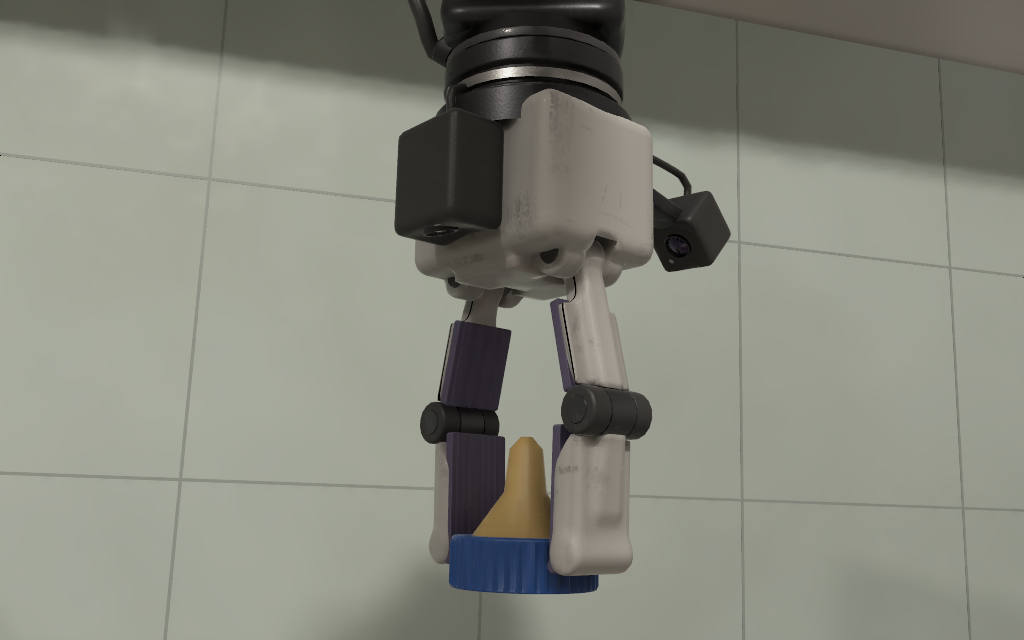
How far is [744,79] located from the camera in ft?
2.554

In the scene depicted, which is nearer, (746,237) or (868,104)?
(746,237)

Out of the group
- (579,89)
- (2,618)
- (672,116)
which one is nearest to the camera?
(579,89)

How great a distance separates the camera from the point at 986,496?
2.549 feet

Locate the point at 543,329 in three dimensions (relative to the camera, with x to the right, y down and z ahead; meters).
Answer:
(0.023, 0.007, 0.692)

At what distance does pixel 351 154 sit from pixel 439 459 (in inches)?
15.46

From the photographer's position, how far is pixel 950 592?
752 millimetres

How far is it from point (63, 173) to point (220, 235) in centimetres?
10.5

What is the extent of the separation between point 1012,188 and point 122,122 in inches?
28.78

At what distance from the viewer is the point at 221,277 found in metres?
0.633

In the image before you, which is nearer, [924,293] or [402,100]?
[402,100]

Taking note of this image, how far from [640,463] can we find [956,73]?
46.6cm

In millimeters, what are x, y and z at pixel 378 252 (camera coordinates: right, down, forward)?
(-93, -47, 666)

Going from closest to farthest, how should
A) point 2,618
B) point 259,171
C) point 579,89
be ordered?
point 579,89, point 2,618, point 259,171

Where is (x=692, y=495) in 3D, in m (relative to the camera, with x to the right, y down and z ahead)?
(0.133, 0.130, 0.703)

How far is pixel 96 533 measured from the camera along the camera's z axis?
1.920 ft

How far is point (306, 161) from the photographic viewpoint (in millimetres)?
663

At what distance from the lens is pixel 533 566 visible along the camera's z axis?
28.3 centimetres

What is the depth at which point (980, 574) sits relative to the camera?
0.763m

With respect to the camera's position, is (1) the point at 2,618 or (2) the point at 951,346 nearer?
(1) the point at 2,618

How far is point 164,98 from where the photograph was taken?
0.642 metres

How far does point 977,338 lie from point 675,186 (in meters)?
0.296

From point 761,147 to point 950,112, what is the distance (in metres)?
0.197
